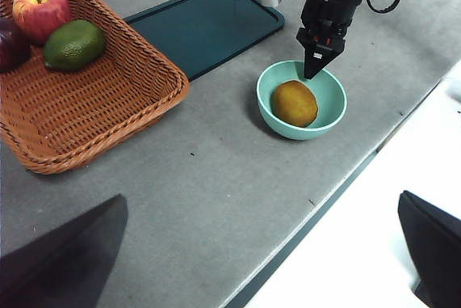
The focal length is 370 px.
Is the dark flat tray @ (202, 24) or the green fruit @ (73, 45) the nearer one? the green fruit
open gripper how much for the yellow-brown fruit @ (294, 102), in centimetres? 6.7 cm
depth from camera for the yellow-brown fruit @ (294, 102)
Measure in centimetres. 48.3 cm
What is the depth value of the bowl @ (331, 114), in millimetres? 492 mm
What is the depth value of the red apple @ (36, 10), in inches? 18.3 in
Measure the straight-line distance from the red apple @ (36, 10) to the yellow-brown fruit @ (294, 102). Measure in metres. 0.347 m
